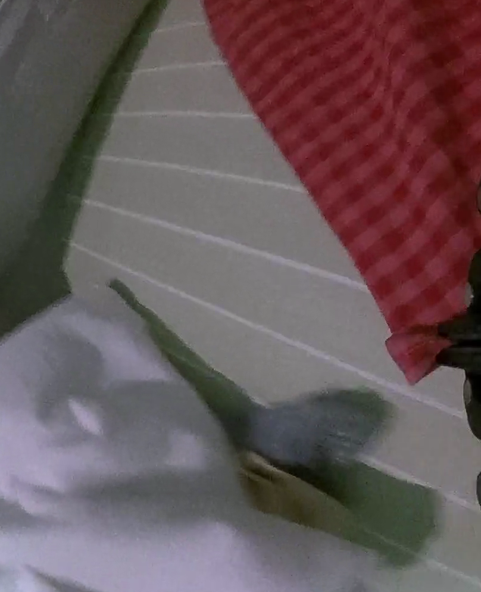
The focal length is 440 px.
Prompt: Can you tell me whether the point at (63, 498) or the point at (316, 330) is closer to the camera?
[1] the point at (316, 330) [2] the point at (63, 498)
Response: 2

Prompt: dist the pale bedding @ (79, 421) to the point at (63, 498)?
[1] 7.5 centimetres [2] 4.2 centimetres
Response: 2

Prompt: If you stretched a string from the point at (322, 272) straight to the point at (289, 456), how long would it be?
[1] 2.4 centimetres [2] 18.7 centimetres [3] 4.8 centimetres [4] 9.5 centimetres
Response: 4

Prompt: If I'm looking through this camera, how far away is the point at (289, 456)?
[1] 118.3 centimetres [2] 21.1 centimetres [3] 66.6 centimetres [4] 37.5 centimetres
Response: 2

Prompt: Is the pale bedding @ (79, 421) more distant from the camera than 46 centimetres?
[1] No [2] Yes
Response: 1

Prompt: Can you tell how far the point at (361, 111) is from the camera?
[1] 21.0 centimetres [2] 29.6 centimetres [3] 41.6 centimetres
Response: 1

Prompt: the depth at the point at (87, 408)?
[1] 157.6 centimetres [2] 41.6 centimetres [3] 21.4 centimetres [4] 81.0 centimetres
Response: 3

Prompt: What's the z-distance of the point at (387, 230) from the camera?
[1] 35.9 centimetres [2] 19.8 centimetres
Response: 2

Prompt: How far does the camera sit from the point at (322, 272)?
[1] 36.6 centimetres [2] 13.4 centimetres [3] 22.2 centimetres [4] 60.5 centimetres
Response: 3

